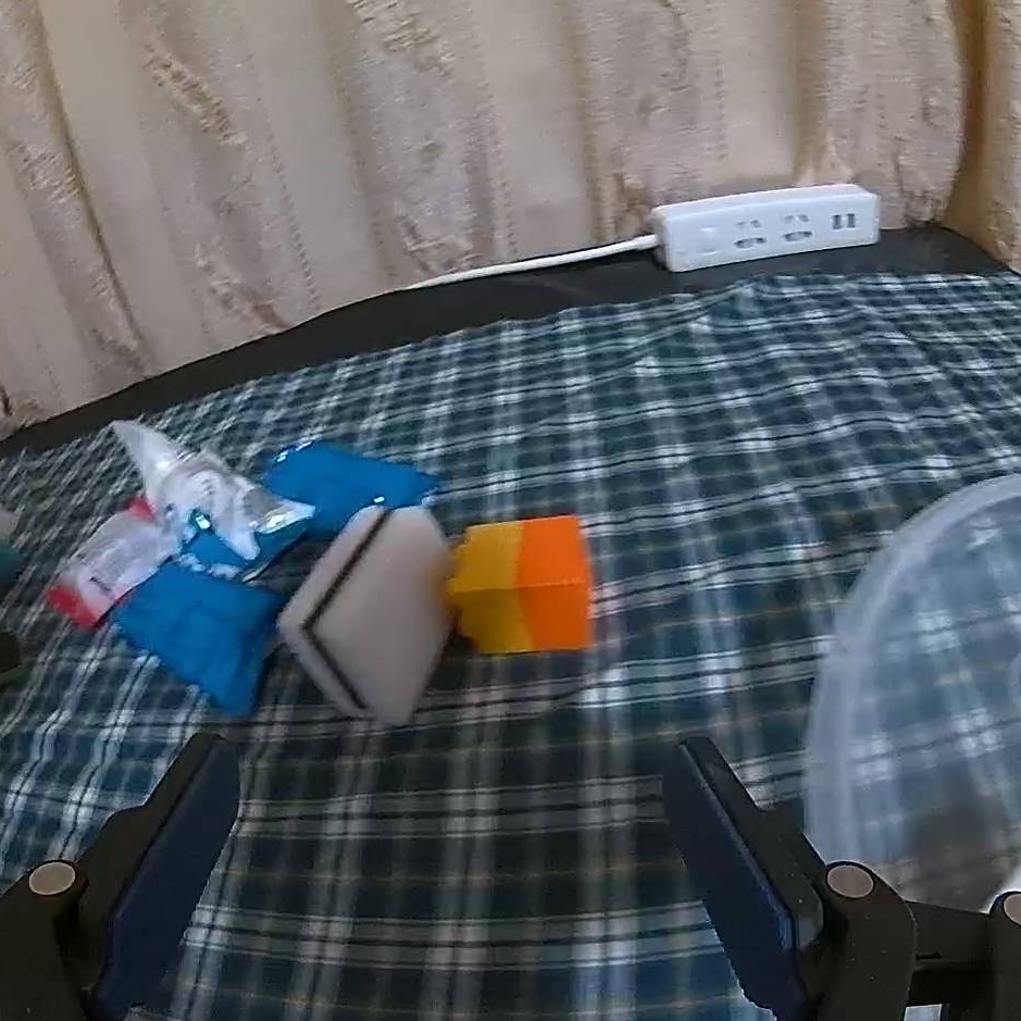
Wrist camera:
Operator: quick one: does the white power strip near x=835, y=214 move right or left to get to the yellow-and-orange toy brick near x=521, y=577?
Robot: Left.
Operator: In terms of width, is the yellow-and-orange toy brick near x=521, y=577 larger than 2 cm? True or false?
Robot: True.
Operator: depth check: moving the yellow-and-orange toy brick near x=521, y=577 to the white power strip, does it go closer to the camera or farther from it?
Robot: Farther.
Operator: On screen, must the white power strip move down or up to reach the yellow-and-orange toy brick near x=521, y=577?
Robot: Down.
